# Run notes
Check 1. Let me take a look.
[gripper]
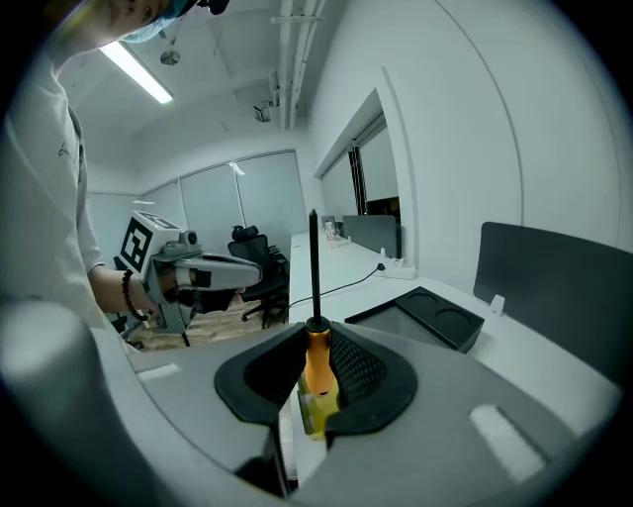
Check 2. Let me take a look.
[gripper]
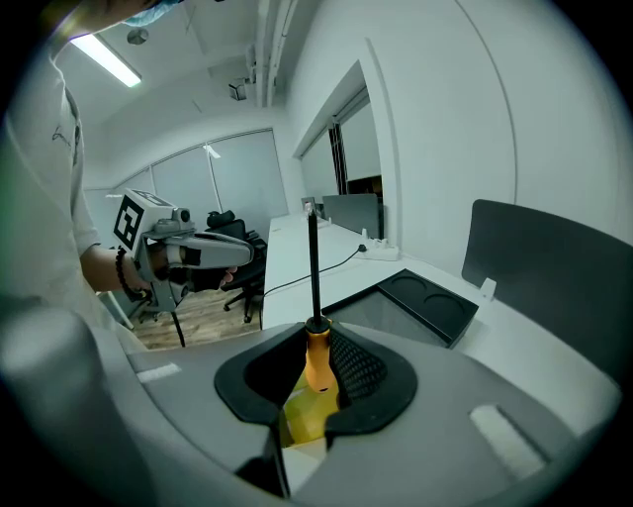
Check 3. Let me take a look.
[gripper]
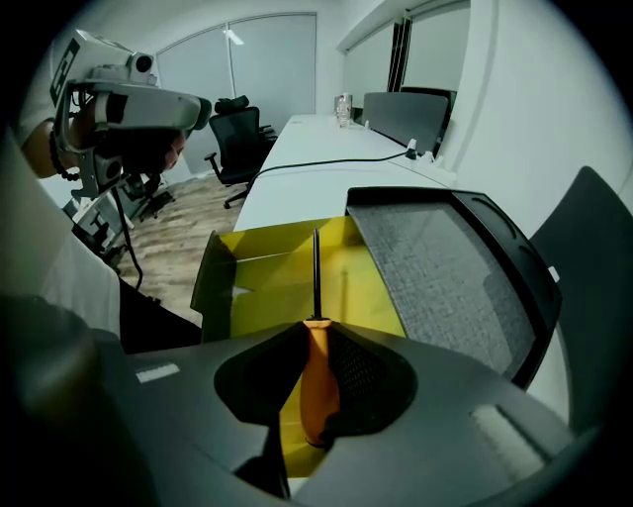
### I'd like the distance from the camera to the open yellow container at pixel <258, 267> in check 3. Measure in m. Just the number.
0.17

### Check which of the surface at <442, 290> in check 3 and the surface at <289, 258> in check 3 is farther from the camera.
surface at <289, 258> in check 3

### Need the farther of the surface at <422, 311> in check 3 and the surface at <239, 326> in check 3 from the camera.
surface at <239, 326> in check 3

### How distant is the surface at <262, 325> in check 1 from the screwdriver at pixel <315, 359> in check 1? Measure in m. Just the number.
1.57

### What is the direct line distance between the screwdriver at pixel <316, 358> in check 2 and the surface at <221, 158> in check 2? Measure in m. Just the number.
3.00

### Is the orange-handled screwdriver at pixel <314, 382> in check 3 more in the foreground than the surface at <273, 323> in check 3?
yes

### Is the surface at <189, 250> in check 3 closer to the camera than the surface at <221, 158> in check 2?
yes

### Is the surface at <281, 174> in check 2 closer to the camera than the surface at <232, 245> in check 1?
no

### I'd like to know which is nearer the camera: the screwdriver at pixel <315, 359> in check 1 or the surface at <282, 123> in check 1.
screwdriver at pixel <315, 359> in check 1

